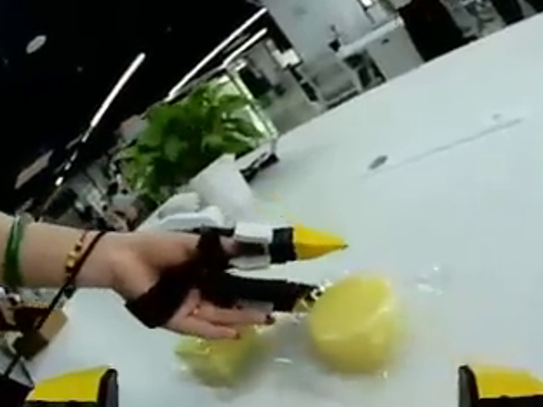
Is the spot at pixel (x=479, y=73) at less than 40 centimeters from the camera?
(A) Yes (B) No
(B) No
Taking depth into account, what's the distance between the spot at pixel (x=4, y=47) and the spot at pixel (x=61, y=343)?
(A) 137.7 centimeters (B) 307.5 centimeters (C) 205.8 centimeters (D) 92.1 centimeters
(B) 307.5 centimeters
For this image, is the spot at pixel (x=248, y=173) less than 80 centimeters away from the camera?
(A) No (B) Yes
(A) No
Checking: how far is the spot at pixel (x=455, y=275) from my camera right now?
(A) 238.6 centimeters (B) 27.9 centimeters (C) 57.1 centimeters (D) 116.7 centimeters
(B) 27.9 centimeters
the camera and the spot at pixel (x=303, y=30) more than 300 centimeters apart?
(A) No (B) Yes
(B) Yes
